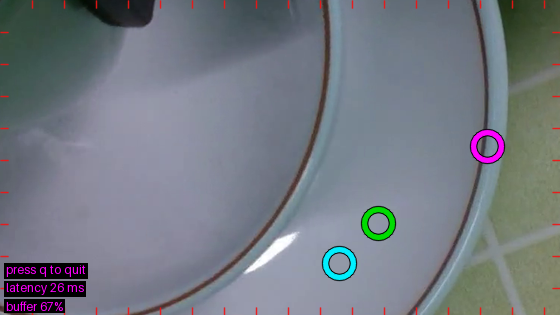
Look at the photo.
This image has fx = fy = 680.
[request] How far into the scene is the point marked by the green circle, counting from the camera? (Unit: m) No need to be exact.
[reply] 0.18
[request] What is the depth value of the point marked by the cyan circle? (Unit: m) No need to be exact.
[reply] 0.18
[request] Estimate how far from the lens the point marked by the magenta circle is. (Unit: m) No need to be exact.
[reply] 0.16
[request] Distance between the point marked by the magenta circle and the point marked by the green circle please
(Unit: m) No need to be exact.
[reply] 0.03
